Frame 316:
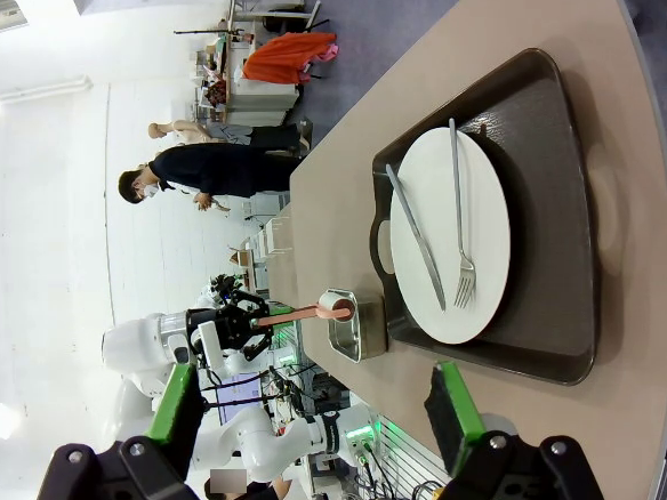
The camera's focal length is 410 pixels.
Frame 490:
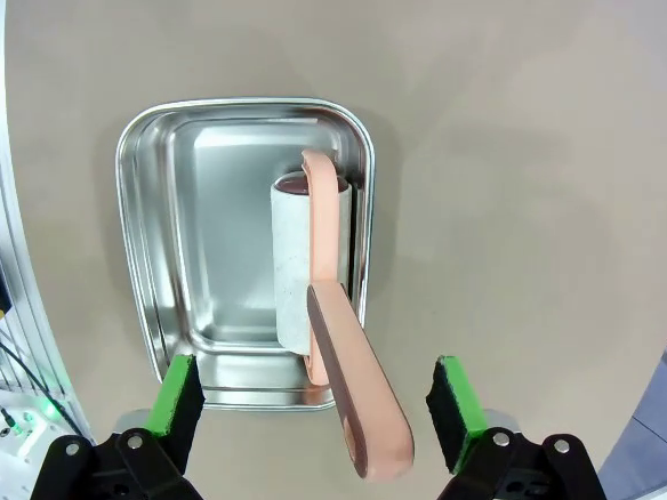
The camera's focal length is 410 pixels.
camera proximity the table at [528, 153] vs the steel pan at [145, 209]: steel pan
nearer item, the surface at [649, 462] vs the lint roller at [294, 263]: lint roller at [294, 263]
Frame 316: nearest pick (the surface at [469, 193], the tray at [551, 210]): tray at [551, 210]
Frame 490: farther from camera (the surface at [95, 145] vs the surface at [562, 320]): surface at [562, 320]
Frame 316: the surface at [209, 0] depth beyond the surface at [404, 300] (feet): 8.9
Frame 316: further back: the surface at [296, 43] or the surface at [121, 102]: surface at [121, 102]
